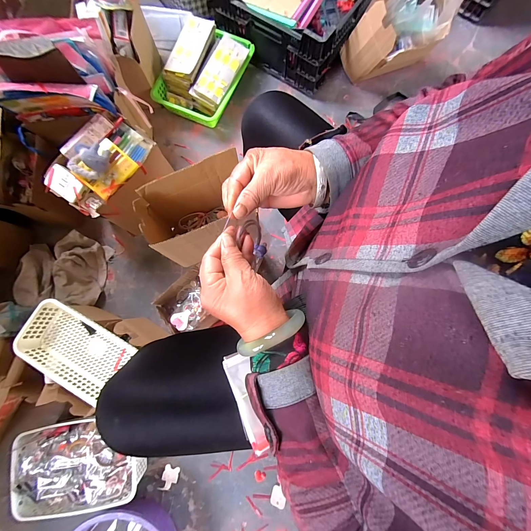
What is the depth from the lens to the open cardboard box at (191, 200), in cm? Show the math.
Opposite edges: (133, 207), (238, 162)
True size across the view ≈ 23.3 cm
Apparent size = √((238 − 133)² + (207 − 162)²) = 114 px
Focal length ≈ 250 px
Distance = focal length × true size ÷ apparent size = 250 × 23.3 ÷ 114 = 51.1 cm
